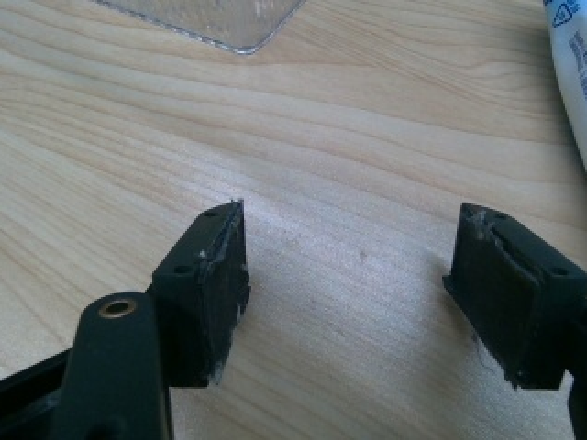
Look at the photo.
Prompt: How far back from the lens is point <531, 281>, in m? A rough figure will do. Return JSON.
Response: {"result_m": 0.07}

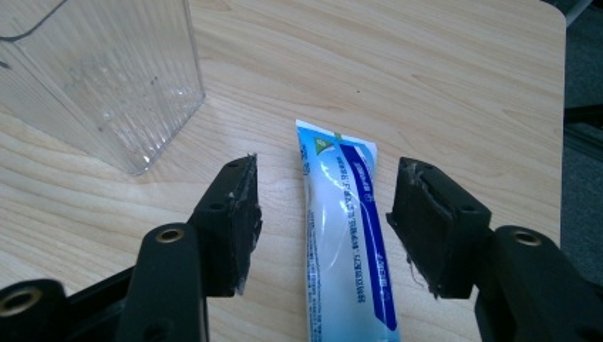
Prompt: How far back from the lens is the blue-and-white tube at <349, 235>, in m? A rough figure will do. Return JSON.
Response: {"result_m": 0.15}

